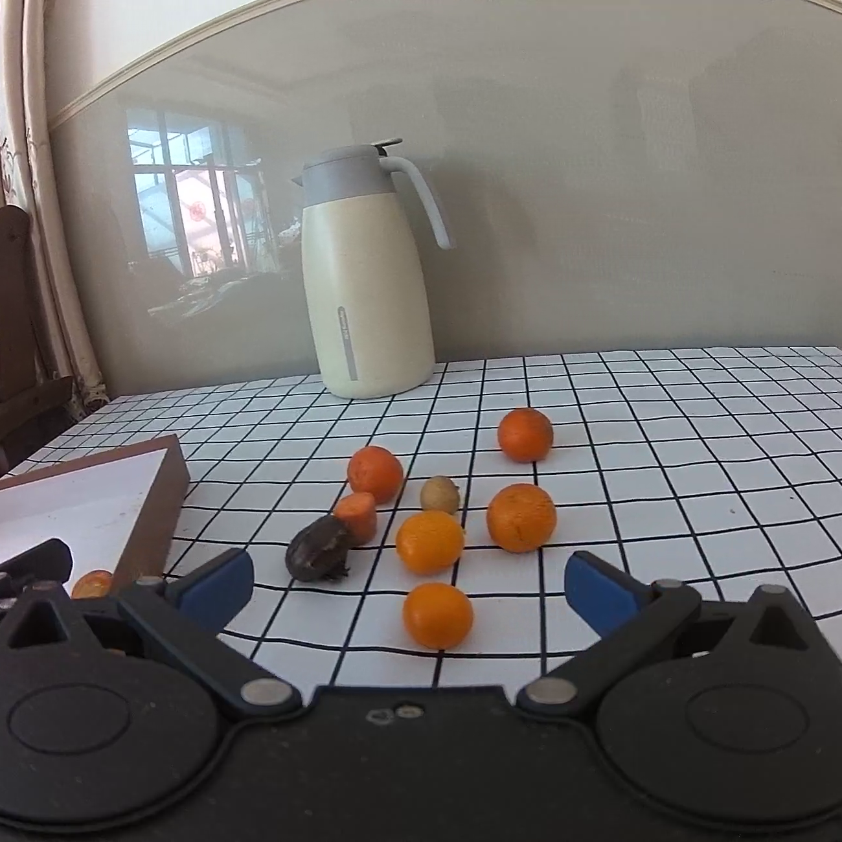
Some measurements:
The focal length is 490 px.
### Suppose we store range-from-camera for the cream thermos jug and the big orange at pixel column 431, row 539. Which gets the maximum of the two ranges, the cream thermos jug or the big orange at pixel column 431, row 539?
the cream thermos jug

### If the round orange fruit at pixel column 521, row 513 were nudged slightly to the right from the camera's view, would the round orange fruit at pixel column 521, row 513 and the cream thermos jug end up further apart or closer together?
further apart

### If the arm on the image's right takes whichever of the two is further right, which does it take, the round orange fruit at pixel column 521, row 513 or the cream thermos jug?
the round orange fruit

